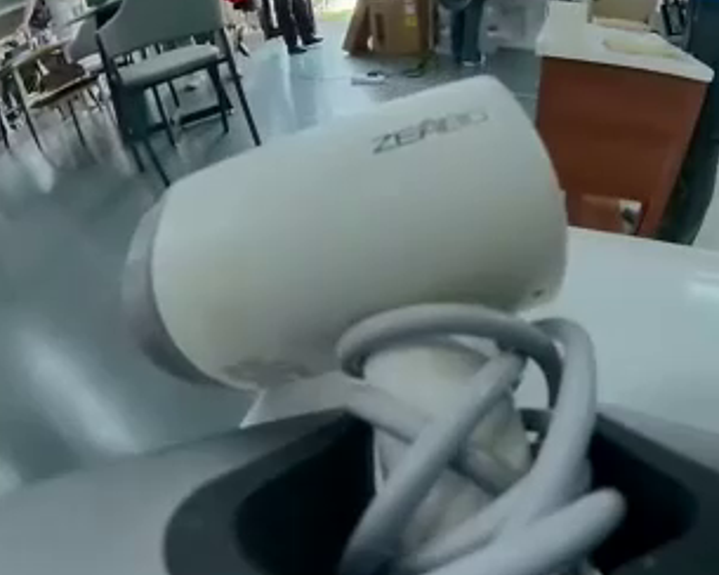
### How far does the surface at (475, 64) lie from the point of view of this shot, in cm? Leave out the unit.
210.3

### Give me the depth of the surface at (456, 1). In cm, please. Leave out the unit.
183.0

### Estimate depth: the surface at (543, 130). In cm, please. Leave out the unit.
68.8

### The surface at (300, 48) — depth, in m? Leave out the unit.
2.928

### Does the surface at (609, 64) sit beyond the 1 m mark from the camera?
No

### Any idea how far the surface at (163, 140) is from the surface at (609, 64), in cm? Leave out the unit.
202.2

